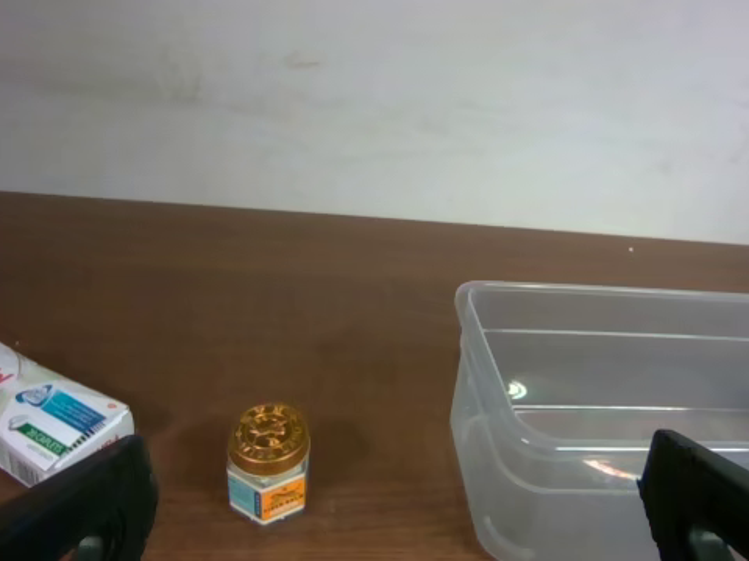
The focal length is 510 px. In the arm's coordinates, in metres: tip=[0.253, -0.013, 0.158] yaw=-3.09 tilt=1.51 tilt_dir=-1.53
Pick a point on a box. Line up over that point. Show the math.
Box: at (13, 409)
Where the gripper would land: below the image
Gap right in the image ≈ -0.190 m
Gap up in the image ≈ 0.129 m
Image right, in the arm's axes = (cos(yaw), sin(yaw)) = (cos(-3.09), sin(-3.09)) = (-0.999, -0.052)
Image up, in the arm's axes = (-sin(yaw), cos(yaw)) = (0.052, -0.999)
Move = gap right × image right + gap up × image up = -0.190 × (-0.999, -0.052) + 0.129 × (0.052, -0.999) = (0.197, -0.119) m
Target = tip + move = (0.253, -0.013) + (0.197, -0.119) = (0.450, -0.132) m
Distance to move = √(0.197² + (-0.119)²) = 0.230 m
Lined up to begin with (within 0.02 m)? 0.230 ≥ 0.02, so no
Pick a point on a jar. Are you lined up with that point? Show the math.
Jar: at (267, 463)
Where the gripper would land: below the image
Gap right in the image ≈ -0.049 m
Gap up in the image ≈ 0.099 m
Image right, in the arm's axes = (cos(yaw), sin(yaw)) = (cos(-3.09), sin(-3.09)) = (-0.999, -0.052)
Image up, in the arm's axes = (-sin(yaw), cos(yaw)) = (0.052, -0.999)
Move = gap right × image right + gap up × image up = -0.049 × (-0.999, -0.052) + 0.099 × (0.052, -0.999) = (0.054, -0.096) m
Target = tip + move = (0.253, -0.013) + (0.054, -0.096) = (0.307, -0.109) m
Distance to move = √(0.054² + (-0.096)²) = 0.110 m
Lined up (within 0.02 m)? 0.110 ≥ 0.02, so no
